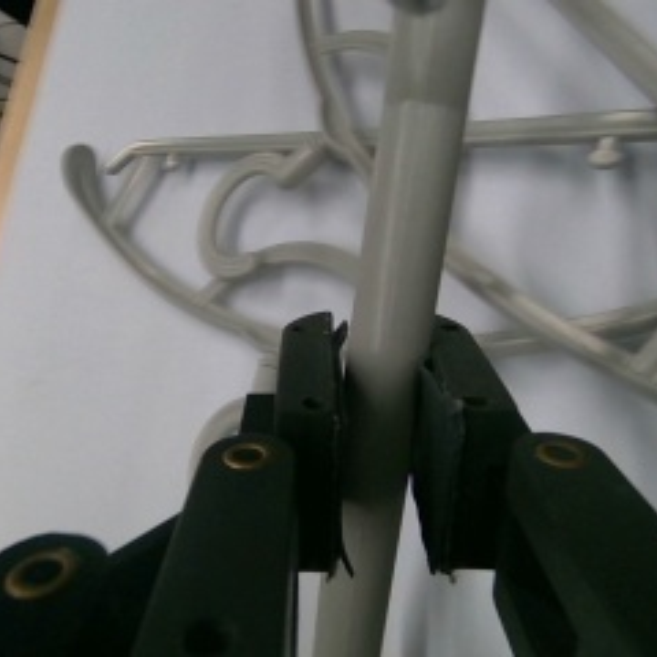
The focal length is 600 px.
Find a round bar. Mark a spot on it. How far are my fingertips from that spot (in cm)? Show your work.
Where the fingertips would meet: at (361, 367), depth ≈ 11.4 cm
Round bar: at (414, 206), depth ≈ 8.9 cm
Ahead = object depth - fingertip depth = 8.9 - 11.4 = -2.5 cm
Right of the fingertips ≈ 0.6 cm
Down from the fingertips ≈ -2.6 cm
Total distance = sqrt(ahead^2 + right^2 + down^2) = sqrt((-2.5)^2 + 0.6^2 + (-2.6)^2) = 3.7 cm
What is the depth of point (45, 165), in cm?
44.7
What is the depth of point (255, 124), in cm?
31.9
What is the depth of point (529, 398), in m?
0.202
